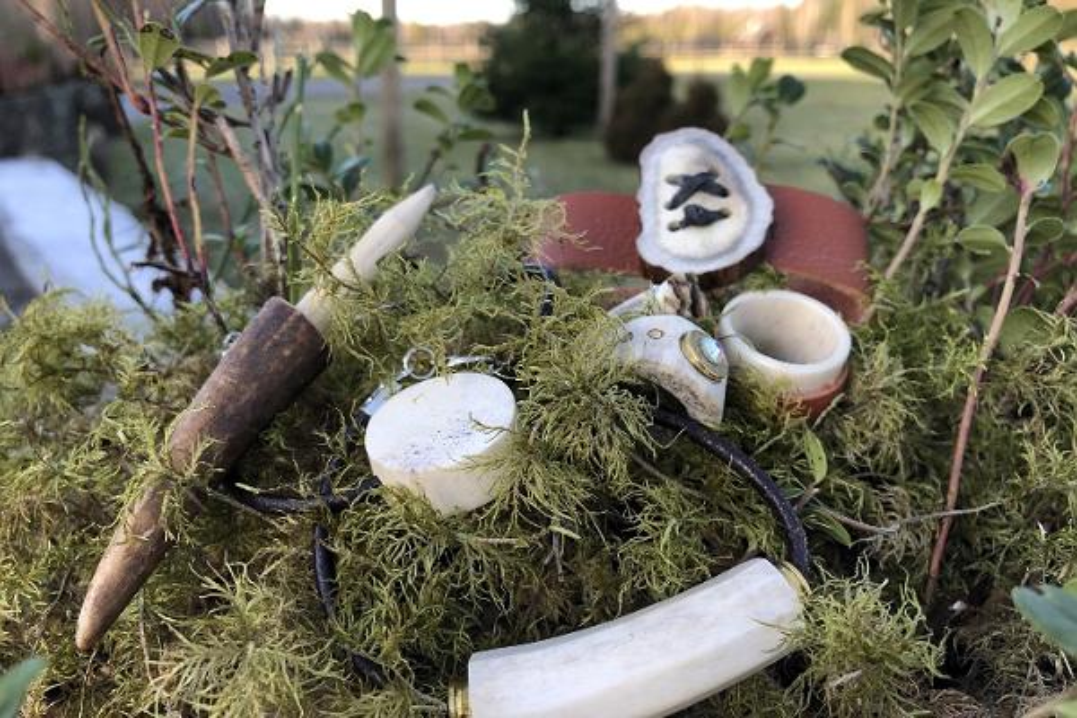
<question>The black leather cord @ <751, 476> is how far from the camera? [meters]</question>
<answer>0.317 metres, roughly.</answer>
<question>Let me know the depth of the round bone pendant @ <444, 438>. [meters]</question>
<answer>The round bone pendant @ <444, 438> sits about 0.307 metres away.</answer>
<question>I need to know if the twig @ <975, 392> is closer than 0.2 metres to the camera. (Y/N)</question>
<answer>N</answer>
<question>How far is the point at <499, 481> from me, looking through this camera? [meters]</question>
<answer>0.307 metres, roughly.</answer>
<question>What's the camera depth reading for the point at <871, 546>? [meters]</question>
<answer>Depth: 0.340 metres.</answer>
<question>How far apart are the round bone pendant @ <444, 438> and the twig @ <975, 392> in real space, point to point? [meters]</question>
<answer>Estimated: 0.132 metres.</answer>
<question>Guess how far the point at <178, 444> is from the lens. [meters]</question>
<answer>The point at <178, 444> sits about 0.321 metres away.</answer>
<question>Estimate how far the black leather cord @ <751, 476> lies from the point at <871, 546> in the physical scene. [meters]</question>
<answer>It comes to 0.043 metres.</answer>
